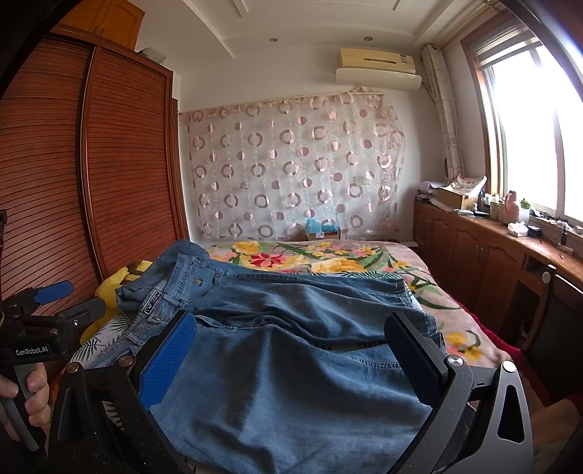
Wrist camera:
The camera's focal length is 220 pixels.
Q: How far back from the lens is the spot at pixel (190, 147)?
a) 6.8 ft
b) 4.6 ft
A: a) 6.8 ft
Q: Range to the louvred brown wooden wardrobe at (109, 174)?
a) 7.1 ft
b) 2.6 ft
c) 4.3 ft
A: b) 2.6 ft
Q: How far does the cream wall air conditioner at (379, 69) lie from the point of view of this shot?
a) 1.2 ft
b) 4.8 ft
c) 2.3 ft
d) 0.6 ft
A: b) 4.8 ft
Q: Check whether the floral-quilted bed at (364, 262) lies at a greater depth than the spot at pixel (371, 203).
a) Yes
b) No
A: b) No
